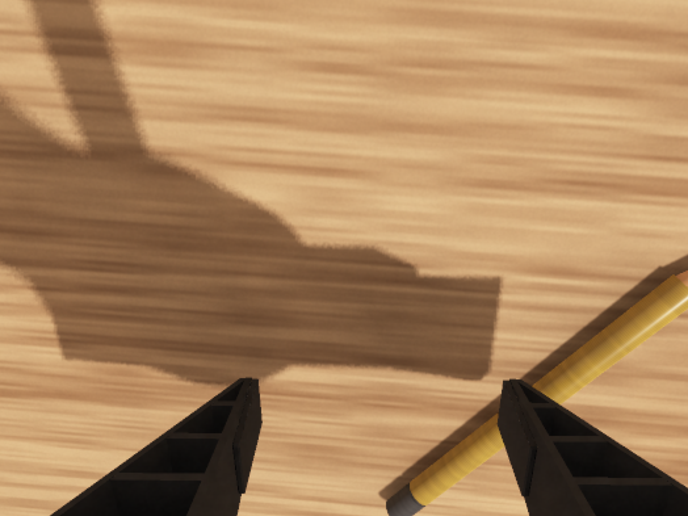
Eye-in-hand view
Compared with pixel (309,45), the pen at (561,382) is farther from the lens by 2.5 centimetres.
Pixel (251,244) is at a depth of 15.2 centimetres.
In camera coordinates, pixel (378,267) has a depth of 15.2 centimetres.
Measured from the camera, pixel (146,437) is 18.4 centimetres away.
